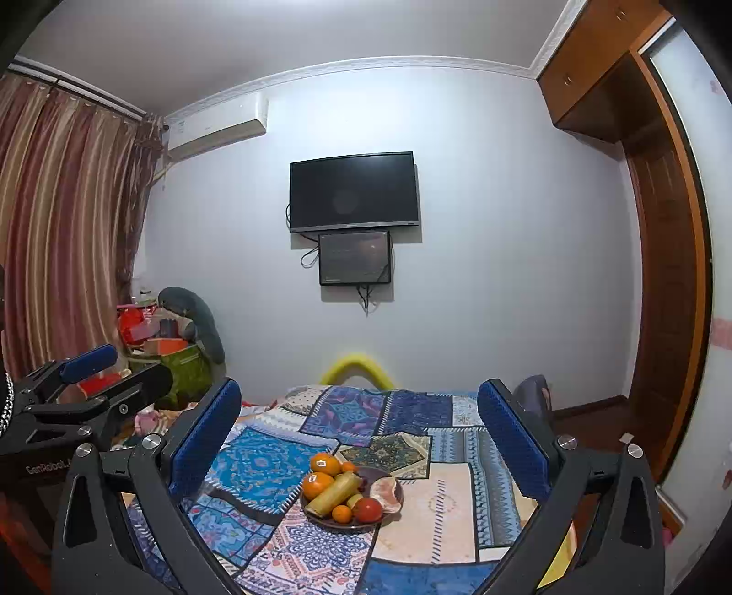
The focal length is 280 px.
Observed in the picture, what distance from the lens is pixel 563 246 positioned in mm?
1373

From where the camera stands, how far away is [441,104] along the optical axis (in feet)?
4.594

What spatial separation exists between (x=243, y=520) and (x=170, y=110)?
2655 mm

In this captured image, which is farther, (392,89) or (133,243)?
(133,243)

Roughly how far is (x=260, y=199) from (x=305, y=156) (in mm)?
388

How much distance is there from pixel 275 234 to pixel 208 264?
534mm

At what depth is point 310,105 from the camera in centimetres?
151.2

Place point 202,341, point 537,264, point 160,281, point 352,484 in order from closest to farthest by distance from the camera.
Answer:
point 352,484
point 537,264
point 202,341
point 160,281

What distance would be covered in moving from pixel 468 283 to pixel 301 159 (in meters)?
1.230

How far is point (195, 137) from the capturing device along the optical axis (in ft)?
4.952

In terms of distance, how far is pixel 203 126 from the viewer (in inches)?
58.78

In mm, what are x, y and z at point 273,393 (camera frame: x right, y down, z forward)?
(-541, 578, 1702)

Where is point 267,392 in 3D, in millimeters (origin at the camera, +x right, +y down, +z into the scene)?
(-580, 572, 1707)

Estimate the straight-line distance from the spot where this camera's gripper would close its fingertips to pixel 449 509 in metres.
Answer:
0.460

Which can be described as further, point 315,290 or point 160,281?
point 160,281

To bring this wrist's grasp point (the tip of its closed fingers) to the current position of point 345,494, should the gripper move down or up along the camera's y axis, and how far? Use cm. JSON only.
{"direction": "down", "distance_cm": 29.2}

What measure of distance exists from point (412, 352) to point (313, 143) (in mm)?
1392

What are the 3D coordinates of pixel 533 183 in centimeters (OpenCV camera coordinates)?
(107.4, -73.2, 136.8)

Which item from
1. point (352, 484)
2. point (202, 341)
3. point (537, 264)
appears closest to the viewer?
point (352, 484)

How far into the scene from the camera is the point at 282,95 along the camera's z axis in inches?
60.08

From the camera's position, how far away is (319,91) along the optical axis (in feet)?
4.899

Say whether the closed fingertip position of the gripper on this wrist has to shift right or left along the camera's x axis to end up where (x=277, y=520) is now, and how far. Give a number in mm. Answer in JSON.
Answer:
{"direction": "left", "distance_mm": 143}

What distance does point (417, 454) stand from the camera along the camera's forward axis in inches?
23.37

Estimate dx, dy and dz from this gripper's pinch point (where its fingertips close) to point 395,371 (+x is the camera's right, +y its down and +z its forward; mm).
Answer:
(215, 356, 1458)

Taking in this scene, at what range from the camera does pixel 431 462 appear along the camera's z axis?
0.566m

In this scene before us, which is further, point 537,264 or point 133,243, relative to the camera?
point 133,243

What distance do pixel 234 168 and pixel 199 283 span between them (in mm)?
820
